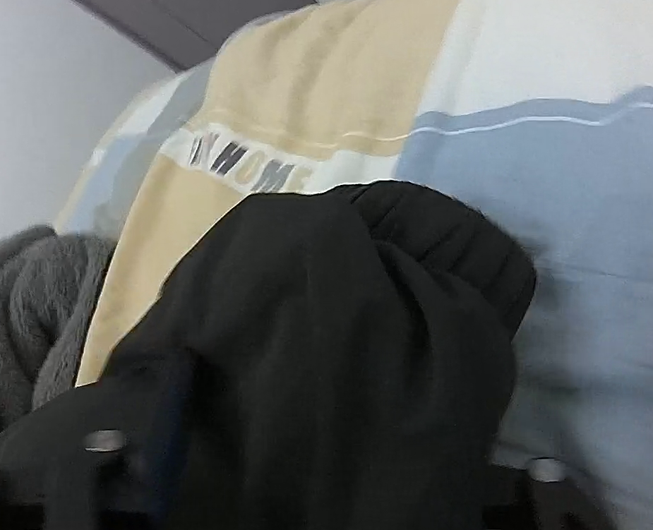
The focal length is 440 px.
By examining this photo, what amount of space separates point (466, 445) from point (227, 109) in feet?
0.77

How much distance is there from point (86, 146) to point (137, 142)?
120.9cm

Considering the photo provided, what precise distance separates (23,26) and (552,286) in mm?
1774

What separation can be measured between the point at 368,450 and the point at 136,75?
1.74 meters

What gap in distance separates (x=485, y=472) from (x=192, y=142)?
0.881 ft

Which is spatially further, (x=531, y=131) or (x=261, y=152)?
(x=261, y=152)

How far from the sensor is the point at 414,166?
153 mm

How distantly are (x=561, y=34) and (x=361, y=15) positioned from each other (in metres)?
0.15

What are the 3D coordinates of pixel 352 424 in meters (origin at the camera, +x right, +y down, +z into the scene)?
(0.005, 0.029, 0.076)

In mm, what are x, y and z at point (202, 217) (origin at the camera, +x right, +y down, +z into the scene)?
(-65, -25, 221)

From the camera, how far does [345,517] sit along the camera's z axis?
67 millimetres

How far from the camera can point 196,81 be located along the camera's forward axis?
0.40 metres

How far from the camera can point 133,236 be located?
278 millimetres

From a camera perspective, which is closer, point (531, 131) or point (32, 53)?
point (531, 131)

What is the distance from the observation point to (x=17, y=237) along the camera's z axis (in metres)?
0.32

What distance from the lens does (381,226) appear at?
0.12m

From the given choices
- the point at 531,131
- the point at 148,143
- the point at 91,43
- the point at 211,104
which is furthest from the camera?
the point at 91,43

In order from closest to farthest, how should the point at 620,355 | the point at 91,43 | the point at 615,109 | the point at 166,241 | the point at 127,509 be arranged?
the point at 127,509
the point at 620,355
the point at 615,109
the point at 166,241
the point at 91,43

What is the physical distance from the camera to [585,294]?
0.299 ft

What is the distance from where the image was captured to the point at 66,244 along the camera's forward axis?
30.0 centimetres

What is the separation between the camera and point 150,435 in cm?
7.0

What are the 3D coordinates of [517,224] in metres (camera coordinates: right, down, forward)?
(0.055, -0.011, 0.114)

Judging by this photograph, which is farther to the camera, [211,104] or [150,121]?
[150,121]
